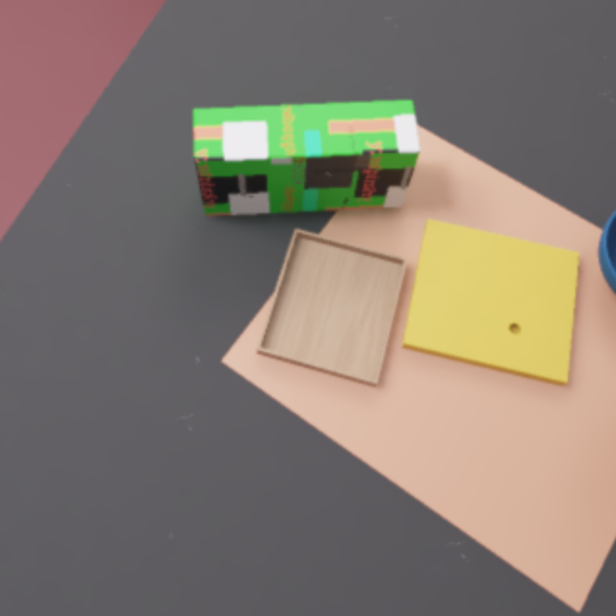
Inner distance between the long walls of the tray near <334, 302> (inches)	2.9
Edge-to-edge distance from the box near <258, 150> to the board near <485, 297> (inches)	0.8
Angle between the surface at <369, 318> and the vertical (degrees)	90
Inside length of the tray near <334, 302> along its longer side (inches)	3.4
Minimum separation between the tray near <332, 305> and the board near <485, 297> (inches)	0.3
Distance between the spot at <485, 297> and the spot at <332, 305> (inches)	3.9
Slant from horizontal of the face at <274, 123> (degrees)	0
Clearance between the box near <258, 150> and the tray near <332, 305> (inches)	0.7
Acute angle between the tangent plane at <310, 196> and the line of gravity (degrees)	0
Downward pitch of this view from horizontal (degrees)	69
